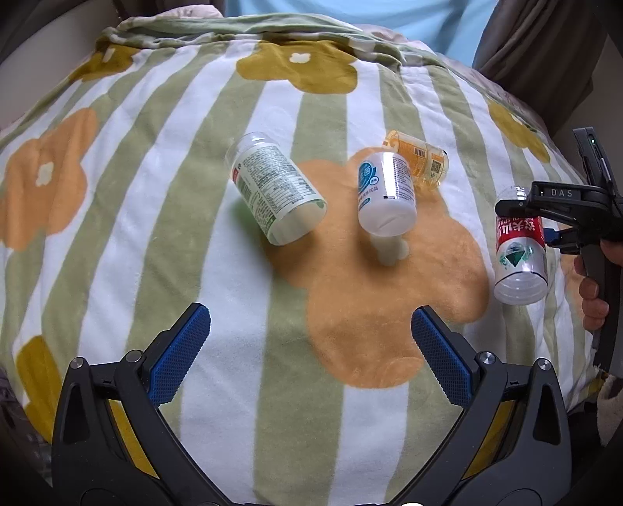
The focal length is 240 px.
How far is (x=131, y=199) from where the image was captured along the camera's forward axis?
23.3cm

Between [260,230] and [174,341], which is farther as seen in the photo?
[260,230]

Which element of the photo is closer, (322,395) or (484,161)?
(322,395)

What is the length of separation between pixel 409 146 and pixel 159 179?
306 millimetres

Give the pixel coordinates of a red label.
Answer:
(521, 229)

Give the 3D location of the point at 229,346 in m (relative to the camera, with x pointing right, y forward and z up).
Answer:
(-0.071, 0.184, -0.093)

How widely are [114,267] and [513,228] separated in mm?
423

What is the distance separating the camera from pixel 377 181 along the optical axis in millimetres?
223

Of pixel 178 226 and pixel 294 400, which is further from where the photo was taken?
pixel 178 226

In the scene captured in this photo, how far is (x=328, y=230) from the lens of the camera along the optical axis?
24.9cm

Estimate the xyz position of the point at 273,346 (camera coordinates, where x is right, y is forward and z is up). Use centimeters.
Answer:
(-3.3, 19.0, -9.3)

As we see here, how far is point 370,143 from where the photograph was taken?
1.039 ft

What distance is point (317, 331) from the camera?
0.201m

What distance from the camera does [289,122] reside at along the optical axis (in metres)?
0.314

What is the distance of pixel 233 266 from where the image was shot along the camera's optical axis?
217mm

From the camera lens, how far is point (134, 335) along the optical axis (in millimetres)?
172

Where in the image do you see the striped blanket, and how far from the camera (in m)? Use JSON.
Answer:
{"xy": [218, 271], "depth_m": 0.213}

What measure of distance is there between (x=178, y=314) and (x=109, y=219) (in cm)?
16.1

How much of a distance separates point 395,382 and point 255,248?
0.189 metres
